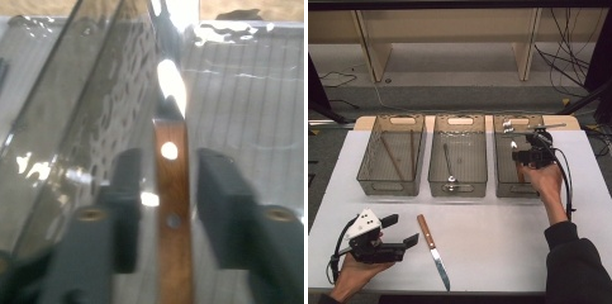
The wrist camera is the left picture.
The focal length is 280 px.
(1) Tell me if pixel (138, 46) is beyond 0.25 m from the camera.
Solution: no
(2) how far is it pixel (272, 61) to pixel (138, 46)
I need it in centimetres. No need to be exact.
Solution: approx. 11 cm
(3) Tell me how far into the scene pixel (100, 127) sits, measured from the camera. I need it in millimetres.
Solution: approx. 161 mm
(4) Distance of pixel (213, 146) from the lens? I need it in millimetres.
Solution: approx. 195 mm
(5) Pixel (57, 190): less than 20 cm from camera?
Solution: yes
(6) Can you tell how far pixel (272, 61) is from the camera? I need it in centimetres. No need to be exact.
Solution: approx. 21 cm
